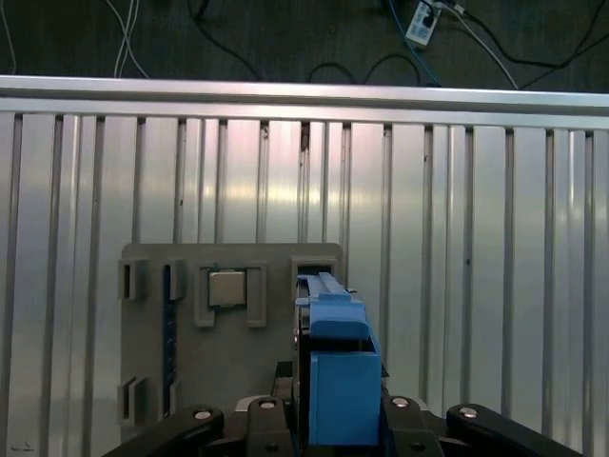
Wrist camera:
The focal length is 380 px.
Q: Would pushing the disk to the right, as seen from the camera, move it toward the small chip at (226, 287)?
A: no
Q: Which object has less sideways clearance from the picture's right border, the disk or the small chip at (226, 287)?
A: the disk
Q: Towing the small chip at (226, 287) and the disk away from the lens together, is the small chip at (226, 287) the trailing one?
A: no
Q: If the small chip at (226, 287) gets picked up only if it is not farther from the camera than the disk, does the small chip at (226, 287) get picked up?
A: no
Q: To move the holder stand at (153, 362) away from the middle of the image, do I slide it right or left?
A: left
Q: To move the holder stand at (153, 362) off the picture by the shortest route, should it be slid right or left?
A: left
